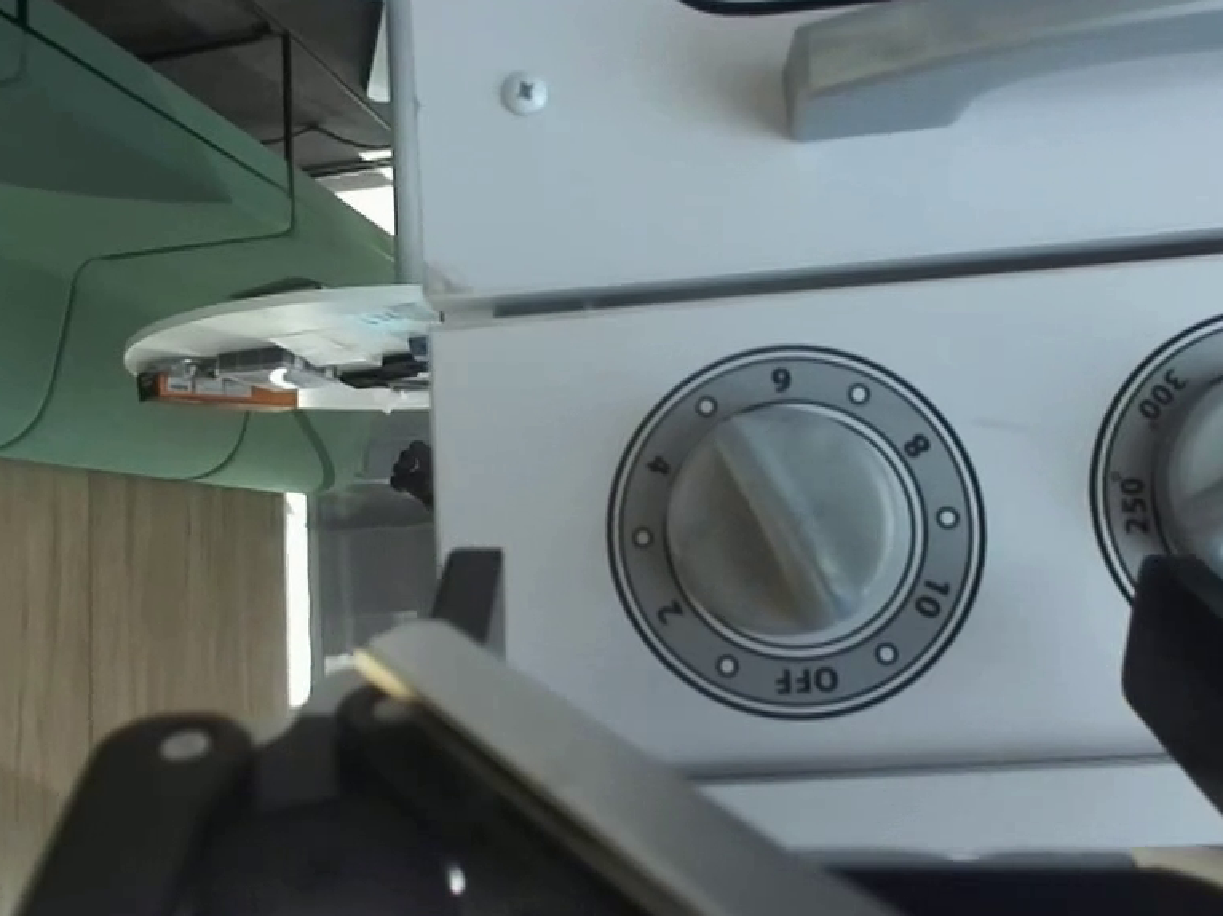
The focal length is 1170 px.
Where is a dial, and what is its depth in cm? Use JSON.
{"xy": [791, 495], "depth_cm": 17.9}
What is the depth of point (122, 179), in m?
1.960
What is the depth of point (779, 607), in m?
0.182
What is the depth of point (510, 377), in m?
0.195
